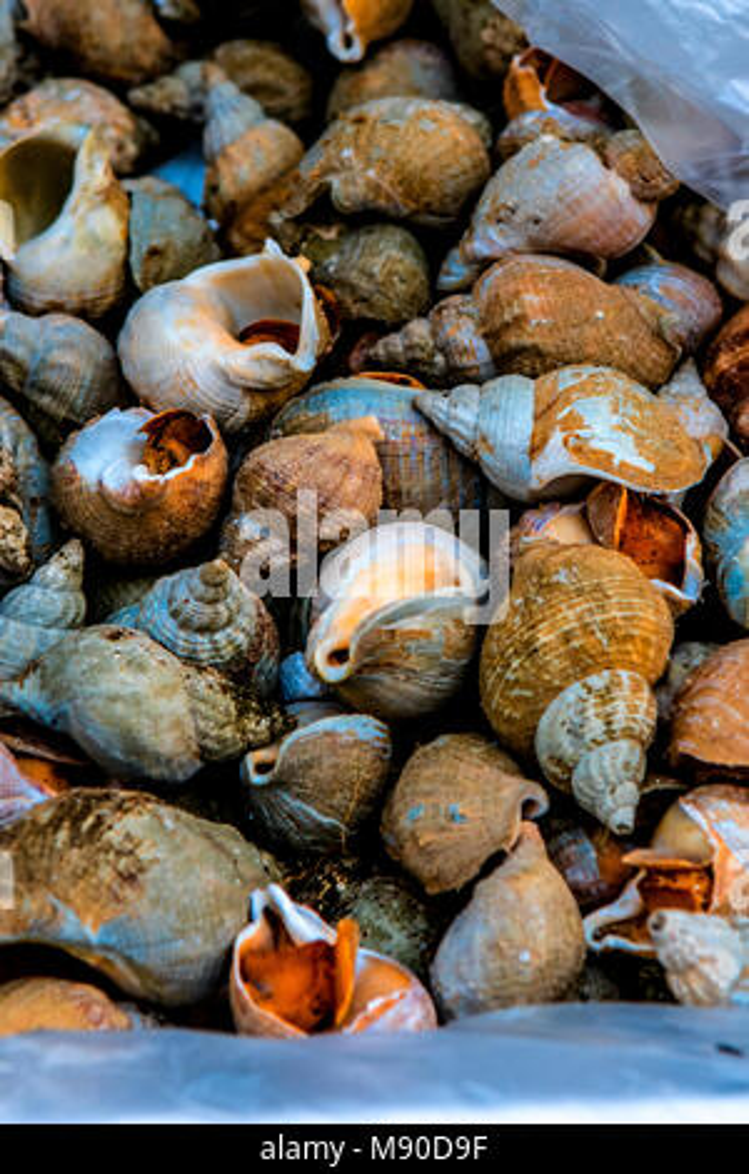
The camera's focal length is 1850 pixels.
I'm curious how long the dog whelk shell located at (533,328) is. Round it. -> 3 in
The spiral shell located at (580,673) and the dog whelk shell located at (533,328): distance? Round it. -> 4 in
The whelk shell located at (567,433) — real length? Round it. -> 3 in
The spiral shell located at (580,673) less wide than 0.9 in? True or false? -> false
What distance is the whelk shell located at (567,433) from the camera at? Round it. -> 18 in
